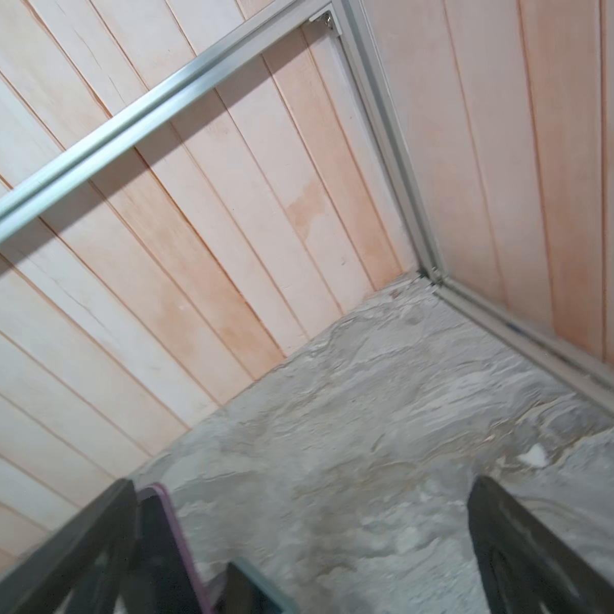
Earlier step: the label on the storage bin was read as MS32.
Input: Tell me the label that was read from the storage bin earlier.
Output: The storage bin's label was read as MS32.
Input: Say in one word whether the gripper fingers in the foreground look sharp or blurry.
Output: Blurry
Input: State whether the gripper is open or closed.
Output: The gripper is open.
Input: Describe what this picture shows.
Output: A wrist or gripper camera looks past two dark fingers at a grey marbled surface bordered by wood-plank walls and a metal frame, with a dark, pink-edged object at the lower left.
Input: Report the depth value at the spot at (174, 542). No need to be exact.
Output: 28 centimetres, roughly.
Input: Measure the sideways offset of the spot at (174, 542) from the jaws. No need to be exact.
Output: Roughly 10 centimetres to the left.
